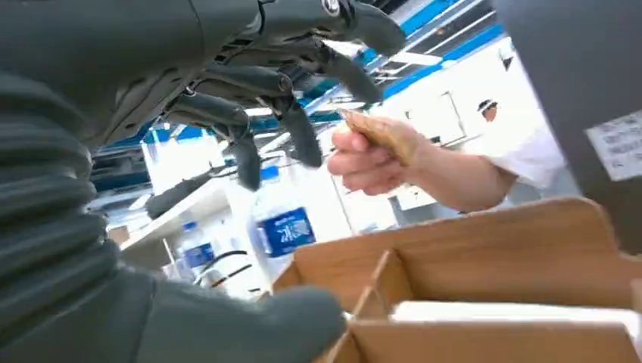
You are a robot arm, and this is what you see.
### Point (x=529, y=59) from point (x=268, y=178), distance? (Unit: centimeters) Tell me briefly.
31.1 cm

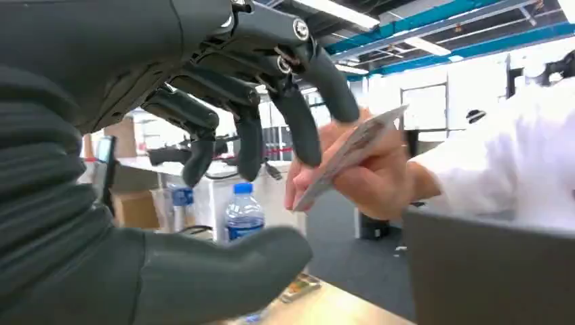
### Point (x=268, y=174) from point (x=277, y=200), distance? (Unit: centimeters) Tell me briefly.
5.2 cm

